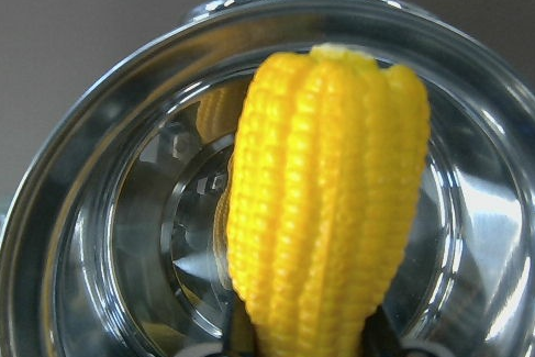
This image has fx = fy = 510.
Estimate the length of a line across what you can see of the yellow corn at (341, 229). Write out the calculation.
True span ~ 4.9 cm
Edges: (227, 211), (406, 240)
Apparent span = sqrt((406 - 227)**2 + (240 - 211)**2) = 181 px
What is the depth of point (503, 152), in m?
0.218
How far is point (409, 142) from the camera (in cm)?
13.0
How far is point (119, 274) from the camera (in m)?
0.252
